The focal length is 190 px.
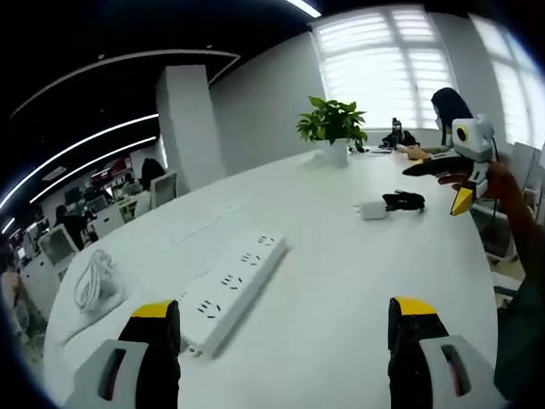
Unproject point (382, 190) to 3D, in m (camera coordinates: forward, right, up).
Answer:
(0.440, 0.291, 0.041)

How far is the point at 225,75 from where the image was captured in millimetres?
3021

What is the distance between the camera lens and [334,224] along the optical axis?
332 millimetres

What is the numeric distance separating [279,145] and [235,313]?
9.577 feet

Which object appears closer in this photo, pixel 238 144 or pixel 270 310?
pixel 270 310

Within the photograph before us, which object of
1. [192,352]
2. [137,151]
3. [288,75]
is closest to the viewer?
[192,352]

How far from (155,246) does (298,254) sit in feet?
1.199

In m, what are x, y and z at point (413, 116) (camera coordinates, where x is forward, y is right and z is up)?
(1.529, 1.586, 1.042)

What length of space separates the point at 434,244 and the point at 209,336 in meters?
0.315

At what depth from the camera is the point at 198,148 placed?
288.0 centimetres

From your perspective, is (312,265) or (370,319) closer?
(370,319)

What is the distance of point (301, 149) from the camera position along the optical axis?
2659 millimetres

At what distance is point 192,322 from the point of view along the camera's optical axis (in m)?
0.148

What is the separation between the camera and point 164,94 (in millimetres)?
2338

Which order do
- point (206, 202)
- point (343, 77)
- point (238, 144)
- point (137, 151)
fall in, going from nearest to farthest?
1. point (206, 202)
2. point (343, 77)
3. point (238, 144)
4. point (137, 151)

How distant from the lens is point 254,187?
2.377 ft

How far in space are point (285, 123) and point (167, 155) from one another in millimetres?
2169

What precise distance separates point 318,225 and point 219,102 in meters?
3.949

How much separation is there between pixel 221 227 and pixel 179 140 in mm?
2783

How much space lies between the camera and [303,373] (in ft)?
0.350

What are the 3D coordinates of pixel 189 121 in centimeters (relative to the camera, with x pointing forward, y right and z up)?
(264.7, -135.7, 135.6)

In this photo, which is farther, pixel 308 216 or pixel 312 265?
pixel 308 216

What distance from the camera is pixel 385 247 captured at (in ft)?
0.769
